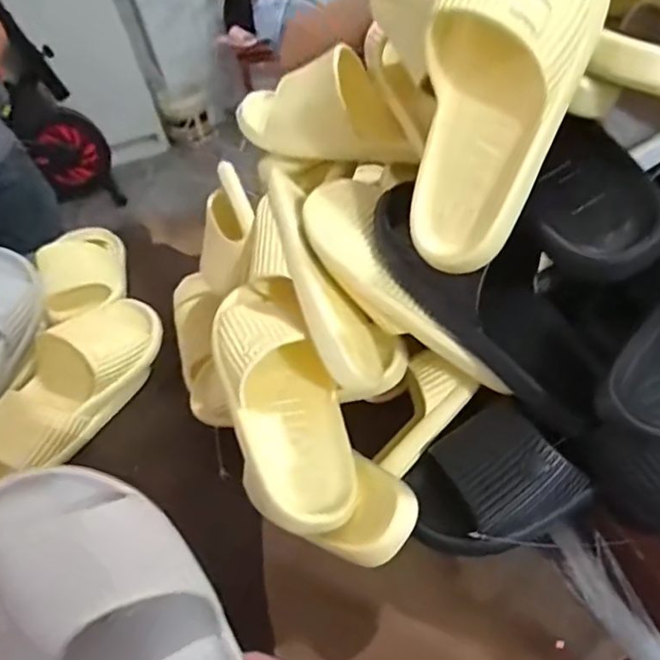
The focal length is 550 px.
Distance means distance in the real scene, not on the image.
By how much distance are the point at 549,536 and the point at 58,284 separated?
756 millimetres

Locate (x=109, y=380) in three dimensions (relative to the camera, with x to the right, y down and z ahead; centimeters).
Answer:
(-26.3, 6.8, 71.4)

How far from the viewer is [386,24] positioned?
1.759 ft

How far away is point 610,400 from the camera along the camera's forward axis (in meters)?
0.363

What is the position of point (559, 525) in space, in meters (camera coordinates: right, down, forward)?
(0.208, 0.177, 0.456)

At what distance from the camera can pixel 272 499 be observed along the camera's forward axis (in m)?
0.439

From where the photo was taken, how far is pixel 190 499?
59.2 centimetres

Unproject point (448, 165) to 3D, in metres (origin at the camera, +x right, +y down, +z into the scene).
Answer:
(0.091, -0.119, 0.426)

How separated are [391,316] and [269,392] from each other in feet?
0.471

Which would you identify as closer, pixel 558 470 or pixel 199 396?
pixel 558 470

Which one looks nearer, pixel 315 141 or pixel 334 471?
pixel 334 471

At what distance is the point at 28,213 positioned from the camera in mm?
1368

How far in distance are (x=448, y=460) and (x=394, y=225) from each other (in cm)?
21.1

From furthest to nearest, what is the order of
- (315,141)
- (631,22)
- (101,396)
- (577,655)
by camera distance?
(101,396), (315,141), (631,22), (577,655)

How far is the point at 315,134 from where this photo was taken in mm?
622

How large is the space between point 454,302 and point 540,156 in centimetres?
12.3

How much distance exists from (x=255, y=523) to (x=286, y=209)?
0.317 metres

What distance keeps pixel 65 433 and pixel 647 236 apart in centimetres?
64.6

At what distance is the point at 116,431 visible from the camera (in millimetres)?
713

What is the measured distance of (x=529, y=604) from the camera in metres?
0.446

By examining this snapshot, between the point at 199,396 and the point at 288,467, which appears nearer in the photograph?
the point at 288,467

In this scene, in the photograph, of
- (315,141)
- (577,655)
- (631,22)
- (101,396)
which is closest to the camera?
(577,655)

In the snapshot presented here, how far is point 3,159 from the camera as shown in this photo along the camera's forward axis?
1.304 metres
